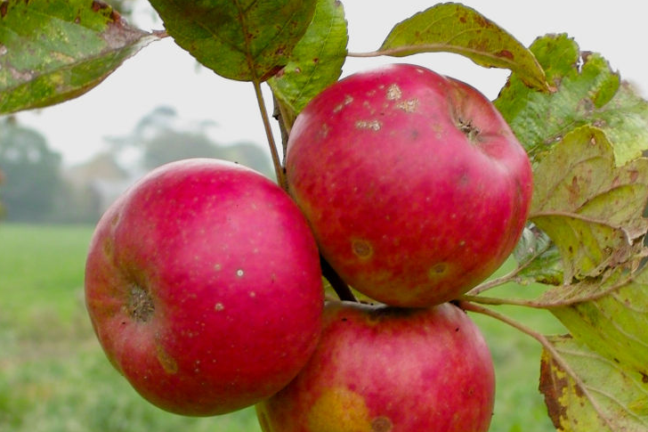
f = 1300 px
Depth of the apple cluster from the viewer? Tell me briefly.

Somewhere near 0.345 metres.

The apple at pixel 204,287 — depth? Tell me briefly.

Around 0.344 metres.

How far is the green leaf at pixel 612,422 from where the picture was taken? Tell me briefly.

Close to 0.380 metres.

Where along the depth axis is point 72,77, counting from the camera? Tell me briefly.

About 0.343 metres.

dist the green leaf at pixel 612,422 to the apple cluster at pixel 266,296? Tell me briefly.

0.112 metres or so.

